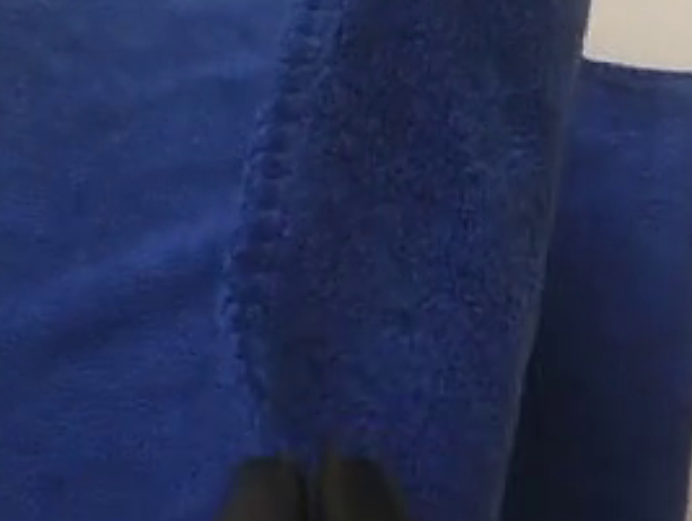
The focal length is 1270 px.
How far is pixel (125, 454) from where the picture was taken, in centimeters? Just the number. 33.6
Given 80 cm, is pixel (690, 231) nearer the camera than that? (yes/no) yes
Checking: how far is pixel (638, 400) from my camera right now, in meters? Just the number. 0.393
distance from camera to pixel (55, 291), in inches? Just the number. 13.7
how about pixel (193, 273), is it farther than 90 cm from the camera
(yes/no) no
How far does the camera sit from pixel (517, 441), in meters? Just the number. 0.376
